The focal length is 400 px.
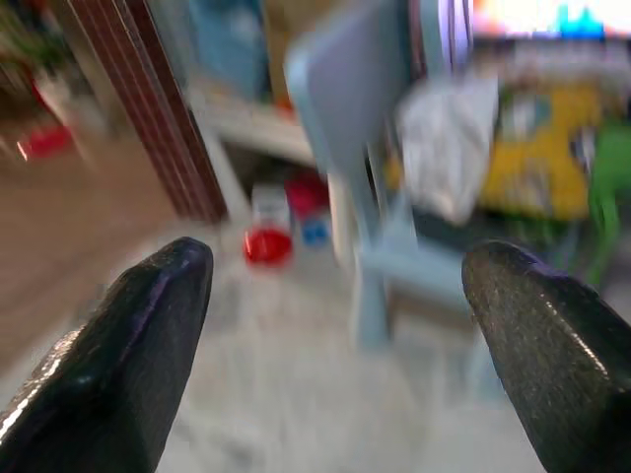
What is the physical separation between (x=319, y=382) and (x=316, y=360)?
0.05 meters

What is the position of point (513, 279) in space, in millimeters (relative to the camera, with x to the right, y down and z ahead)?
(40, 9, 79)

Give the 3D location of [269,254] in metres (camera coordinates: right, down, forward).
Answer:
(-0.121, 0.059, 1.097)

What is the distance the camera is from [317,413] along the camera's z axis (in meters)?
0.83

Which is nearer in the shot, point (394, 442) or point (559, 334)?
point (559, 334)

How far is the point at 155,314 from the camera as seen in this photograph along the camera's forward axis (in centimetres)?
6.6

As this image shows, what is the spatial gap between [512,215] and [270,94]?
2.201 feet

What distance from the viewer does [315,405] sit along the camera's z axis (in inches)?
32.98

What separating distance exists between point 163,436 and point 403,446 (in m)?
0.82

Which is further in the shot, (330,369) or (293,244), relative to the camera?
(293,244)

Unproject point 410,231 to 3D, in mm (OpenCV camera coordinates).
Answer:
(182, -4, 749)

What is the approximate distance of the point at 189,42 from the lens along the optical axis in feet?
3.29

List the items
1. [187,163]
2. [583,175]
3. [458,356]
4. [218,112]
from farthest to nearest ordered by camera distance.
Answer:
[187,163]
[218,112]
[458,356]
[583,175]

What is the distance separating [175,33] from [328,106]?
0.66 meters

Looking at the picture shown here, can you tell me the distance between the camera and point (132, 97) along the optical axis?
1.01 m

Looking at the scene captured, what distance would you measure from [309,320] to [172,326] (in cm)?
91.0

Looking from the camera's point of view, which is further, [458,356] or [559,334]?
[458,356]

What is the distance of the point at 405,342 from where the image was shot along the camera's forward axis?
89.8 centimetres

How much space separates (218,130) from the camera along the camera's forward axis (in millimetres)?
1027

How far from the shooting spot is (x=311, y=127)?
1.684 ft

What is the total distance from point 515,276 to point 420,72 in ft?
2.42

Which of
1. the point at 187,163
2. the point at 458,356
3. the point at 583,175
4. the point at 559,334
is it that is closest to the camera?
the point at 559,334

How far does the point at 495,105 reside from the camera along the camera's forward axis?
0.54 meters
